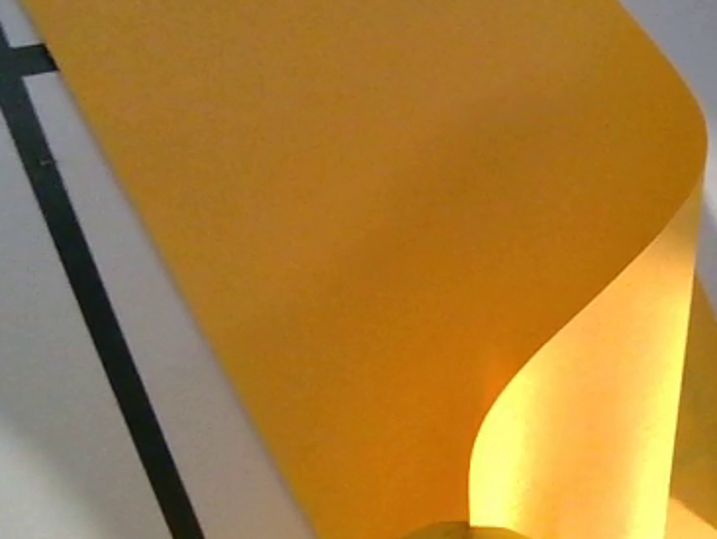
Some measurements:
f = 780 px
distance from camera to the surface at (2, 93)? 107mm.
distance from camera to the surface at (2, 18)? 108mm.
distance from camera to the surface at (347, 0)? 131mm.
distance from camera to the surface at (83, 489)? 104mm.
distance from camera to the surface at (363, 392)? 122mm.
